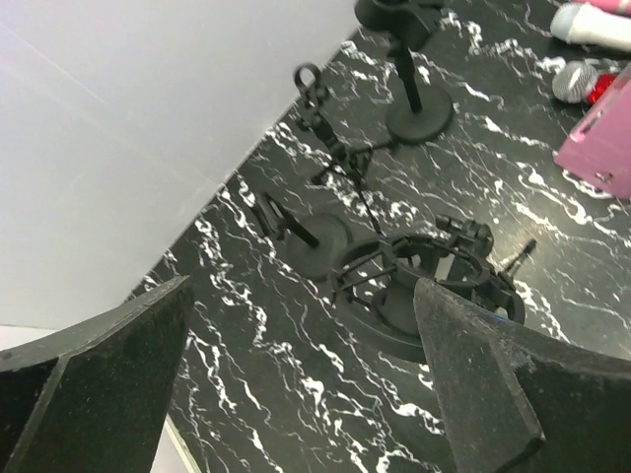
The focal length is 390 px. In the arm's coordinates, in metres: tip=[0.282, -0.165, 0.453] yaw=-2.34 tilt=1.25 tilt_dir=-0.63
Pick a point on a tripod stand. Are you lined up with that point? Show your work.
Tripod stand: at (349, 160)
Where the gripper would land if lowered straight down: (432, 353)
Gap right in the image ≈ -0.079 m
Gap up in the image ≈ 0.267 m
Image right, in the arm's axes = (cos(yaw), sin(yaw)) = (cos(-2.34), sin(-2.34)) = (-0.696, -0.718)
Image up, in the arm's axes = (-sin(yaw), cos(yaw)) = (0.718, -0.696)
Move = gap right × image right + gap up × image up = -0.079 × (-0.696, -0.718) + 0.267 × (0.718, -0.696) = (0.247, -0.129) m
Target = tip + move = (0.282, -0.165) + (0.247, -0.129) = (0.529, -0.294) m
Distance to move = √(0.247² + (-0.129)²) = 0.279 m
Lined up (within 0.02 m)? 0.279 ≥ 0.02, so no
